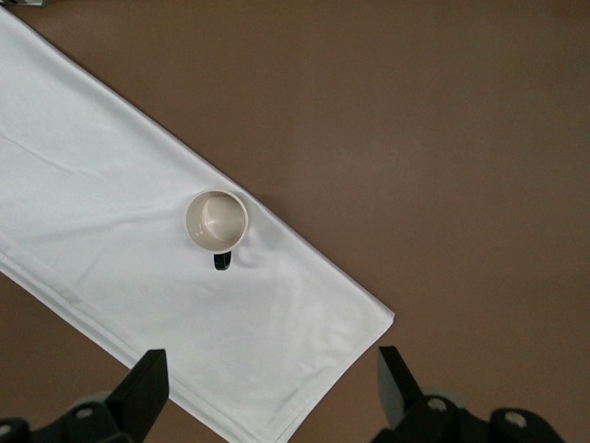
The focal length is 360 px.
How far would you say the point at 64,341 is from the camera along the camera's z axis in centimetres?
56.0

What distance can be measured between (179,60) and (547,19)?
1.730ft

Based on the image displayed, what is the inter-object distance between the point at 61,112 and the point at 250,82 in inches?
11.36

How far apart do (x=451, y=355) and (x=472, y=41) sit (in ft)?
1.501

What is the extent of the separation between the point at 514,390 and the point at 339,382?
0.867 feet

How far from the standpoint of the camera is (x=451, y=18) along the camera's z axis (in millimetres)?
500

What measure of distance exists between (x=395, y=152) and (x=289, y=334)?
320mm

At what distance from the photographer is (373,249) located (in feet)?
1.741

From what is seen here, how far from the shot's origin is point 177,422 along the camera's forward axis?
1.896 ft

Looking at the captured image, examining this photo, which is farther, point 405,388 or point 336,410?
point 336,410

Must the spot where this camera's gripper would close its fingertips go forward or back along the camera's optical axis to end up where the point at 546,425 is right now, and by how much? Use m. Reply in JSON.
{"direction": "back", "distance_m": 0.069}

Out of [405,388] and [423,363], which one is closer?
[405,388]

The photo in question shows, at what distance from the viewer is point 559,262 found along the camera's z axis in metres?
0.514

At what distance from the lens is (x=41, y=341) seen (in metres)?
0.558

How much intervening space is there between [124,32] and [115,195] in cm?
24.1

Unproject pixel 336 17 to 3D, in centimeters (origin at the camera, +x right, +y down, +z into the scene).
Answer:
(5.5, -29.5, 50.7)

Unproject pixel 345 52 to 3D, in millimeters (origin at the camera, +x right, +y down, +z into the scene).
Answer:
(68, -243, 506)

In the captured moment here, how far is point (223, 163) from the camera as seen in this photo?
53.2cm

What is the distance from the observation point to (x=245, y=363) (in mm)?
571

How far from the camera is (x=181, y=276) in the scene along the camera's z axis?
1.786 ft

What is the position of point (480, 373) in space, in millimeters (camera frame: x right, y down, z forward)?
(277, 227, 534)

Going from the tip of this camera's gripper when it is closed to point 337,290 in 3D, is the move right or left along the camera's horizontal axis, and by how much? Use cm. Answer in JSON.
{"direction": "right", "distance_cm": 7.3}

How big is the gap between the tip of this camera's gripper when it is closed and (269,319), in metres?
0.405

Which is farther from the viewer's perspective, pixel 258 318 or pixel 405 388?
pixel 258 318

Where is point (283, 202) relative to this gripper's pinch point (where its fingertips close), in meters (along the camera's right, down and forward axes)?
(-0.010, -0.090, 0.370)
